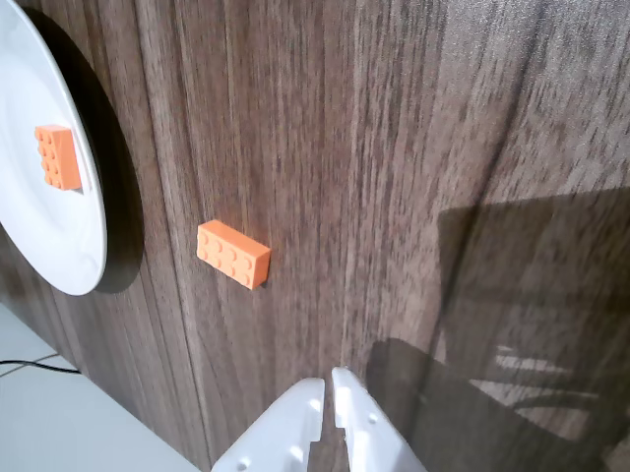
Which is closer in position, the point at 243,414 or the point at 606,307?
the point at 606,307

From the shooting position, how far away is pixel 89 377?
399 mm

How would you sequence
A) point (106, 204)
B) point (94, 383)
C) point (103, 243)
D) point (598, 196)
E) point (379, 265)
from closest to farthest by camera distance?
1. point (598, 196)
2. point (379, 265)
3. point (103, 243)
4. point (106, 204)
5. point (94, 383)

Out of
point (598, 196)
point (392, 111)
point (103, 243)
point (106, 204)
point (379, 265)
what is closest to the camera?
point (598, 196)

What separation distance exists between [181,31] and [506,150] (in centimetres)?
12.7

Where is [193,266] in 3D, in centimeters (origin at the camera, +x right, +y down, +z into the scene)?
(-5.3, 0.5, 19.3)

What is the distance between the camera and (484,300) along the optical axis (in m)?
0.107

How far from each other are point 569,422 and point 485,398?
0.024m

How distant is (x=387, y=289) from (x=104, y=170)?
0.183 meters

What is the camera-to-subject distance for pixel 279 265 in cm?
15.3

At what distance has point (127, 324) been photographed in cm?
27.8

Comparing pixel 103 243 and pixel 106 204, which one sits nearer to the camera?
pixel 103 243

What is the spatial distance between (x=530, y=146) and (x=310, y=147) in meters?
0.065

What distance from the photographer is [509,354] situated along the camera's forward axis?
109mm

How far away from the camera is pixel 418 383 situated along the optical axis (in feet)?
0.434

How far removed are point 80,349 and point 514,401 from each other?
1.346 ft

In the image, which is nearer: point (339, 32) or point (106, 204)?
point (339, 32)

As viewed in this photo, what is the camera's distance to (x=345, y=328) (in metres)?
0.144

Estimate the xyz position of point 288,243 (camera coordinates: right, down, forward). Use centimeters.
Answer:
(0.1, -0.6, 14.5)

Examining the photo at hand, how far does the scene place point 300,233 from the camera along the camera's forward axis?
140 mm

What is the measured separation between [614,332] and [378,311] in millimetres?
67

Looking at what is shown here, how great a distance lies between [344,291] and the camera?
13.7 cm

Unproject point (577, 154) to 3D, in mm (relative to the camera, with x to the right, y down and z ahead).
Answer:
(70, -25, 82)
